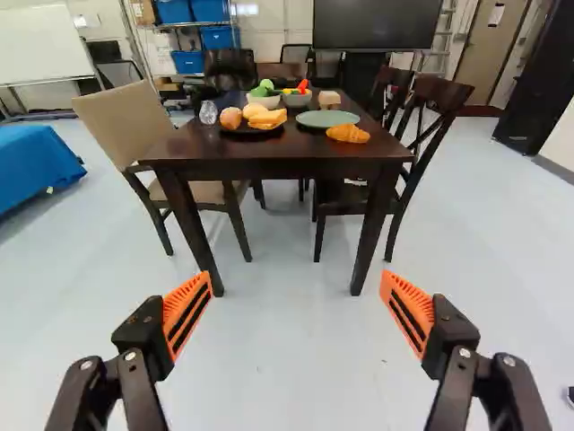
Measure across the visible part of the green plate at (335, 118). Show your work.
Actual size ~ 25.4 cm
Edges: (296, 118), (360, 118)
Size in pixels = 360 - 296 = 64 px
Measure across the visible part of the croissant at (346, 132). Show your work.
Actual size ~ 13.1 cm
Edges: (328, 129), (369, 136)
Size in pixels = sqrt((369 - 328)**2 + (136 - 129)**2) = 42 px
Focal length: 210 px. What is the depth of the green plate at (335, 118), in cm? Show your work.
Distance = focal length * actual size / size in pixels = 210 * 25.4 / 64 = 83.3 cm
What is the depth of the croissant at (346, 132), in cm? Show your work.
Distance = focal length * actual size / size in pixels = 210 * 13.1 / 42 = 65.5 cm
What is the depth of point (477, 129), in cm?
317.9
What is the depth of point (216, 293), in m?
1.03
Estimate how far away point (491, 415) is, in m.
0.10
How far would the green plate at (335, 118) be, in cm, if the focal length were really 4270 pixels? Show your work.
Distance = focal length * actual size / size in pixels = 4270 * 25.4 / 64 = 1694.7 cm
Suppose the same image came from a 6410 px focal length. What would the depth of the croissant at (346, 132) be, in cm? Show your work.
Distance = focal length * actual size / size in pixels = 6410 * 13.1 / 42 = 1999.3 cm
